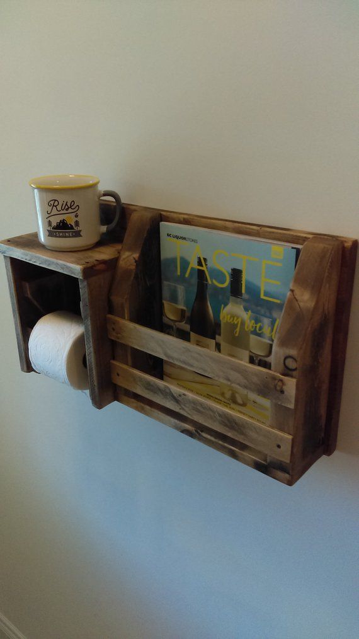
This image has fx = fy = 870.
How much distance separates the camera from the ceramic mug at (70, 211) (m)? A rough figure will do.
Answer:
1.16
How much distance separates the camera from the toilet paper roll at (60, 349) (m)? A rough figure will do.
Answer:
1.21
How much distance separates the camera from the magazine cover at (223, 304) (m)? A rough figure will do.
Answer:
1.12
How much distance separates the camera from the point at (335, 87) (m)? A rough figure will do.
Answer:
0.99
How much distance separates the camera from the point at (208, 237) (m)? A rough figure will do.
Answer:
1.11
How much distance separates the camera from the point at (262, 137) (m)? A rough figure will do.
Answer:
1.07
